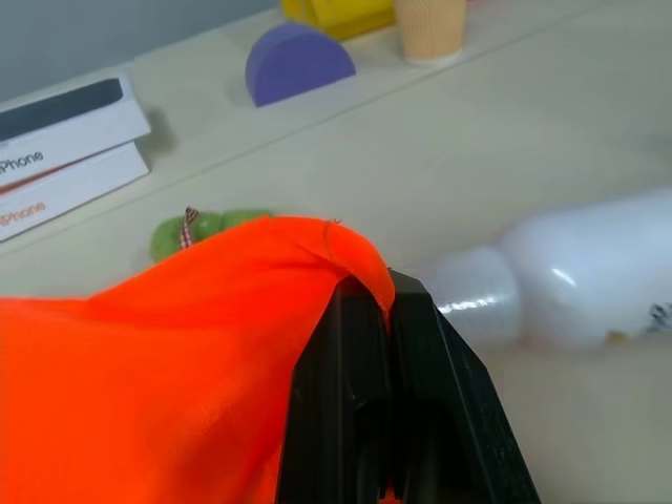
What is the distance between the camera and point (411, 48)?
37.5 cm
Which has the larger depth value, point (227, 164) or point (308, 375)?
Point (227, 164)
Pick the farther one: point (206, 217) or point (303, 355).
Point (206, 217)
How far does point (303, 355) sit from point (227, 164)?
27.9 cm
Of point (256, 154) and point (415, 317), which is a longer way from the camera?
Point (256, 154)
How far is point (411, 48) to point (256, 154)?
17.7 cm
